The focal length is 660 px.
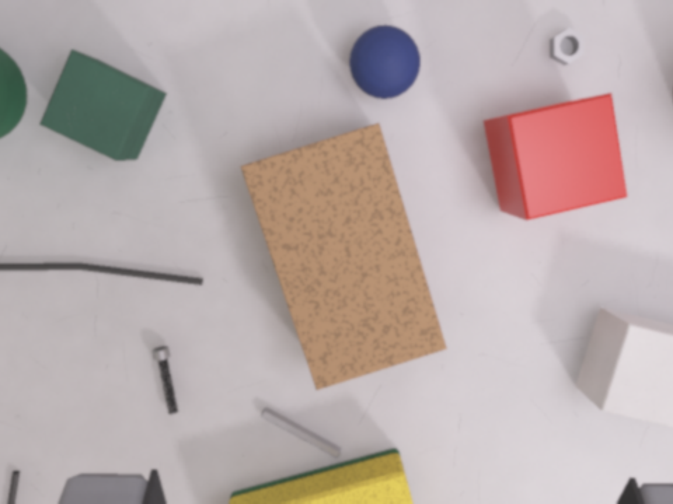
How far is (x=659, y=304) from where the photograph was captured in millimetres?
377

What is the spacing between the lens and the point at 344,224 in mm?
321

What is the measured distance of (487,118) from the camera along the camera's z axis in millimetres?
359

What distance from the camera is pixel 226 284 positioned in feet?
1.215

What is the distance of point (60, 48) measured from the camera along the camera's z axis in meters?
0.349

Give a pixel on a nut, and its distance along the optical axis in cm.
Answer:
[575,41], 34.8 cm

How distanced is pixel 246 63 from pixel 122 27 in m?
0.066

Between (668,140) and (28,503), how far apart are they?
1.372 feet

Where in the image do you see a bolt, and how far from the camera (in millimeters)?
(166, 377), 370 millimeters

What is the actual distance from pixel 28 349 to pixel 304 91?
8.22 inches

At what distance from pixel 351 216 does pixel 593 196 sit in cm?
11.8

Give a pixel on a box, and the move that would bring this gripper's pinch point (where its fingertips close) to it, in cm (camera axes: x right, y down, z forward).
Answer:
[345,255], offset (-0.5, -4.2, 20.7)

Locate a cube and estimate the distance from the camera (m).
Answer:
[557,157], 0.312 m

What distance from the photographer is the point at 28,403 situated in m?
0.379

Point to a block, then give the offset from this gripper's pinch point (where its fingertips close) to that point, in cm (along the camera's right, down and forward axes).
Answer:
(103, 108), offset (-12.0, -11.1, 20.1)

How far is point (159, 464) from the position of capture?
15.20 inches

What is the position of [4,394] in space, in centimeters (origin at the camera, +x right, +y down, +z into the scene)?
(-18.5, 8.0, 37.8)

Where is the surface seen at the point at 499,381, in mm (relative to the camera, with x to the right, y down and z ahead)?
(96, 76, 382)

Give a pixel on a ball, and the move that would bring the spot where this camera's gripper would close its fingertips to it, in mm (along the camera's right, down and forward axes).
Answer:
(384, 62), offset (14, -135, 202)

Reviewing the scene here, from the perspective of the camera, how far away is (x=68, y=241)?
0.365 m
